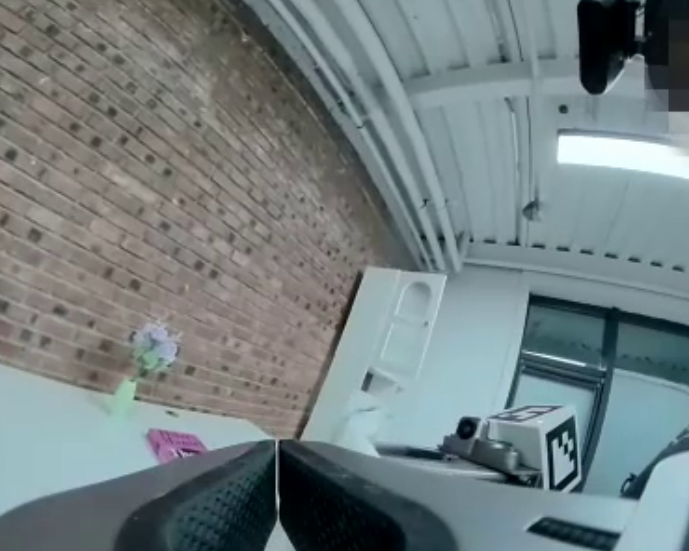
Is the point at (246,162) farther from the camera than the point at (226,429), or is it the other way around?
The point at (246,162)
Tell me which of the point at (332,144) and the point at (189,335) sits nearer to the lens.
The point at (189,335)
Depth reading at the point at (252,118)? [m]
1.25 m
Guess how far the point at (183,198) is from the lens. [m]
1.00 m
